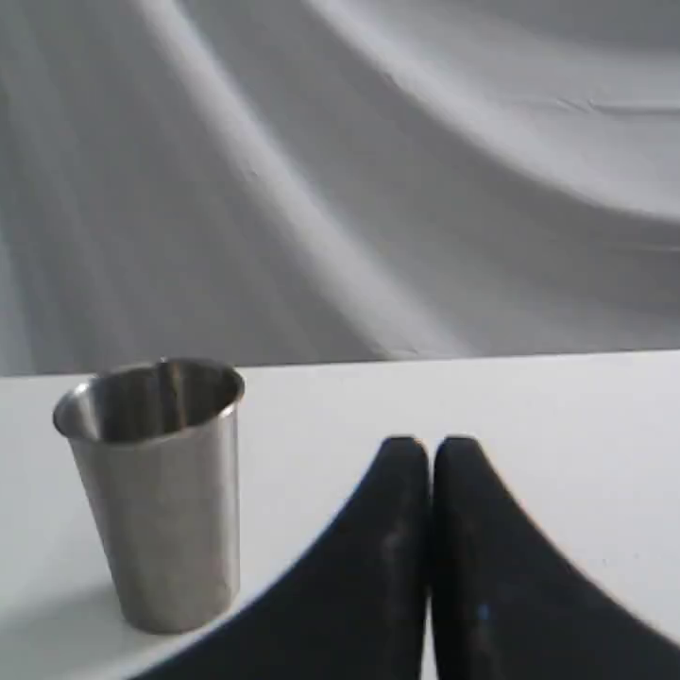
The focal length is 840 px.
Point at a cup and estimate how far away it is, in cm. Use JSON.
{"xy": [145, 418], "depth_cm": 46.0}
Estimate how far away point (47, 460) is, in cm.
59.0
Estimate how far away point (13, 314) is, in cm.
134.5
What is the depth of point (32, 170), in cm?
125.7
